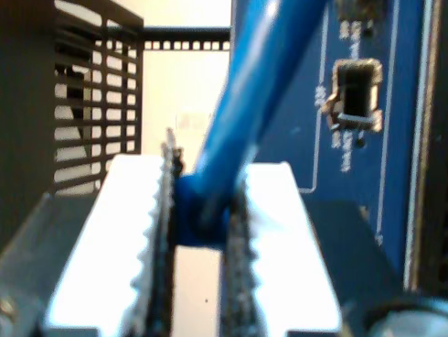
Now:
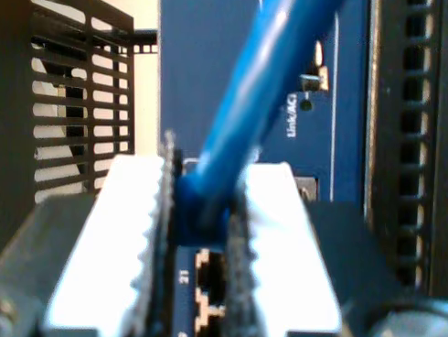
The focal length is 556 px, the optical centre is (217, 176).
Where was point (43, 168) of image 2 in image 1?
[62, 169]
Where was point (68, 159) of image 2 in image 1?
[83, 160]
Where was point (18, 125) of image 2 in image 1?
[38, 128]
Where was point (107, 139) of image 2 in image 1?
[116, 139]
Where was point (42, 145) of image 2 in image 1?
[62, 146]
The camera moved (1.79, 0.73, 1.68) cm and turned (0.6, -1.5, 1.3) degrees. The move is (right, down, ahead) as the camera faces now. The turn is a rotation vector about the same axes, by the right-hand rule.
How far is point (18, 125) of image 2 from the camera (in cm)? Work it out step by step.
In image 1: (38, 128)
Lens distortion: small
Without the rotation = (38, 128) rotated by (-0.6, 1.5, -1.3) degrees = (53, 138)
Parallax in x = 53 − 18 = 35 px
Pixels from centre = 53 − 217 = -164 px
Depth = (focal length × move right − pixels from centre × move ahead) / parallax = (556 × 1.79 − (-164) × 1.68) / 35 = (995.24 − (-275.52)) / 35 = 1270.76 / 35 = 36.3 cm
